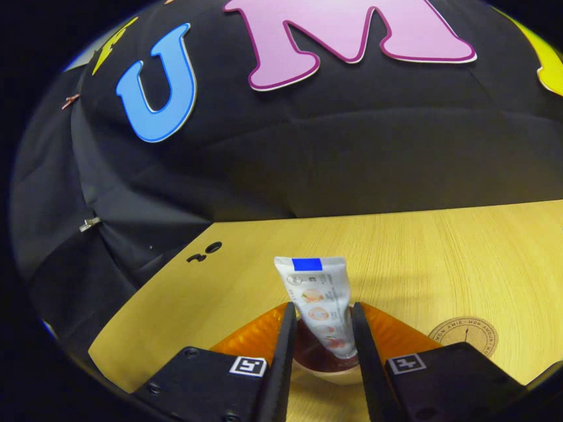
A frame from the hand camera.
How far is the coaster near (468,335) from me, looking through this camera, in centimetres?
Its depth is about 11.9 cm.

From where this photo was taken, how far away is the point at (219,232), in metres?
Close to 0.640 m.

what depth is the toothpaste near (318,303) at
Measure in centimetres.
The camera is 11.9 cm from the toothpaste near (318,303).

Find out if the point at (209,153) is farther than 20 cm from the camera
Yep.

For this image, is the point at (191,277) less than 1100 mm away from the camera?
Yep.

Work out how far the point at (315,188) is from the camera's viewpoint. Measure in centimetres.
Maybe 42.9 cm.

